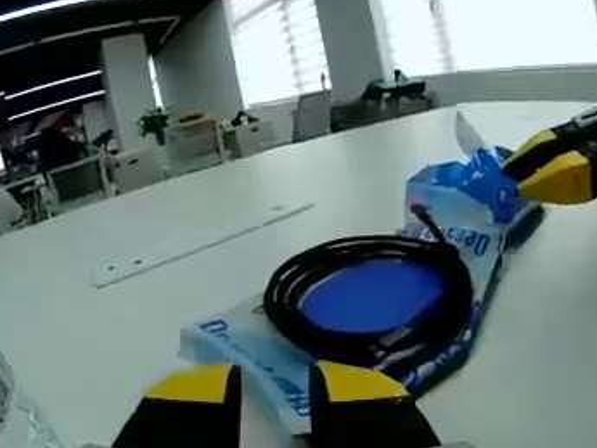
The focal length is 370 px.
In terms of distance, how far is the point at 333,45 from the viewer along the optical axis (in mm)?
2861

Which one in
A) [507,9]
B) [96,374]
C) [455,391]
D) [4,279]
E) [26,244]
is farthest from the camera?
[507,9]

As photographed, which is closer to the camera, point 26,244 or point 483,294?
point 483,294

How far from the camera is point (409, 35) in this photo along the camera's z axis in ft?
7.622

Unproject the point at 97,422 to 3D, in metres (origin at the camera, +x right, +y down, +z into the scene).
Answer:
(-0.098, 0.103, 0.144)

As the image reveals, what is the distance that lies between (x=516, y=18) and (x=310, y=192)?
2166mm

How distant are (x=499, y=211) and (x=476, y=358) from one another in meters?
0.129

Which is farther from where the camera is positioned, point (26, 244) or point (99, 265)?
point (26, 244)

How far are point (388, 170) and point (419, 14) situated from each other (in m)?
2.381

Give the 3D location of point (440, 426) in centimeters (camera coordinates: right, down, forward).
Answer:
(5.7, 8.3, 12.4)

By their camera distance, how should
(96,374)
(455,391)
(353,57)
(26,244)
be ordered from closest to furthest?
(455,391), (96,374), (26,244), (353,57)

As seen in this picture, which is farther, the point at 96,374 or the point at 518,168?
the point at 518,168

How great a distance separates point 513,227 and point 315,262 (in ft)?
0.508

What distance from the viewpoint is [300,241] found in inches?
11.35

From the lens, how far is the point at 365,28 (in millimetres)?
2529

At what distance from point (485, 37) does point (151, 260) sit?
2374mm

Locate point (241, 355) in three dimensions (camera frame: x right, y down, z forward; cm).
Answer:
(-2.6, 6.1, 16.0)

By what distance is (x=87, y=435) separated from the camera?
0.136m

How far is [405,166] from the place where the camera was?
0.423 metres

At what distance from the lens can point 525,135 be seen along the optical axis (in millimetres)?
445

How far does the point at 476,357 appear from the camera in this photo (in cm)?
15.1

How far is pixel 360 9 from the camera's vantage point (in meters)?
2.490

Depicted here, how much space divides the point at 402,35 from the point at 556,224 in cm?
260.4
